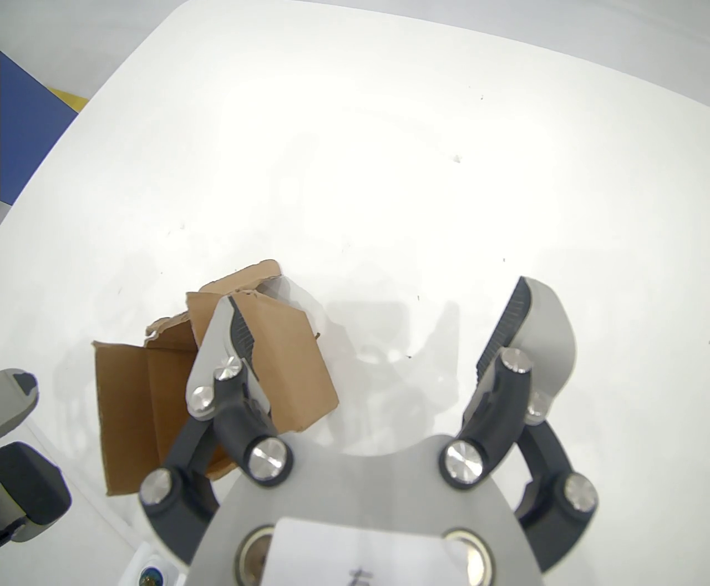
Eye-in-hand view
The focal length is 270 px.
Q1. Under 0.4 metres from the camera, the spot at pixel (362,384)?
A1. Yes

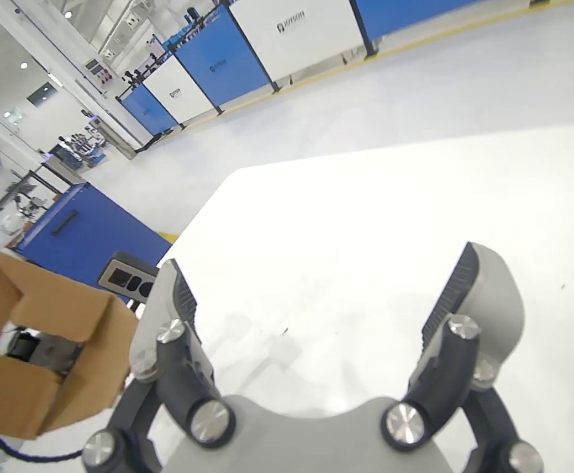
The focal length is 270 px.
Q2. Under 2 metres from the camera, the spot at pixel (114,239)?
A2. Yes

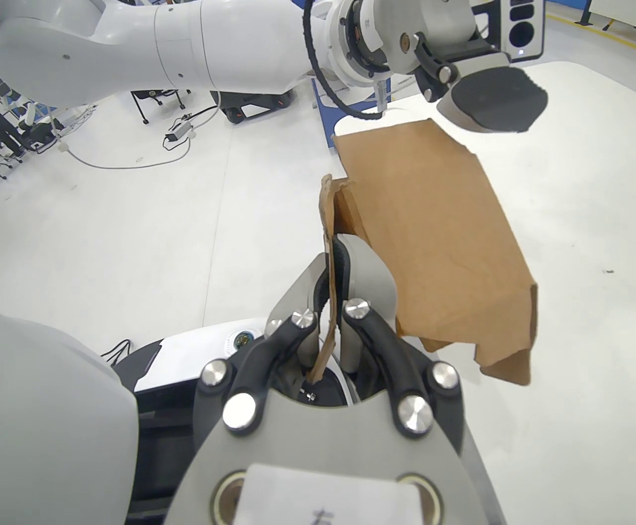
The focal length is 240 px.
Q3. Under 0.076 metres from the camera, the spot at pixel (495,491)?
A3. No

